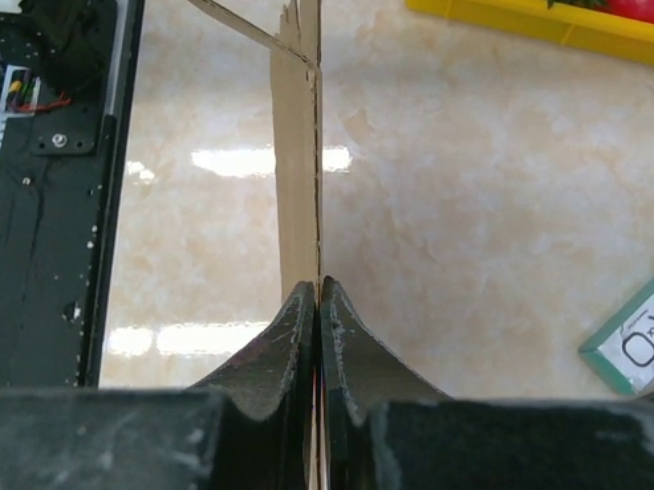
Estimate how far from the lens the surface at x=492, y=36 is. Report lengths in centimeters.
around 55.0 centimeters
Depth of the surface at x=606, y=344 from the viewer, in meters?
around 0.425 meters
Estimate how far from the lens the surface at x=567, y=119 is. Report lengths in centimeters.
around 52.1 centimeters
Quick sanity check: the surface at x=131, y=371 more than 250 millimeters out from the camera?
yes
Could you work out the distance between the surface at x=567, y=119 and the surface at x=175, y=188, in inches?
around 15.9 inches
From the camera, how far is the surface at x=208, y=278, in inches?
around 19.7 inches
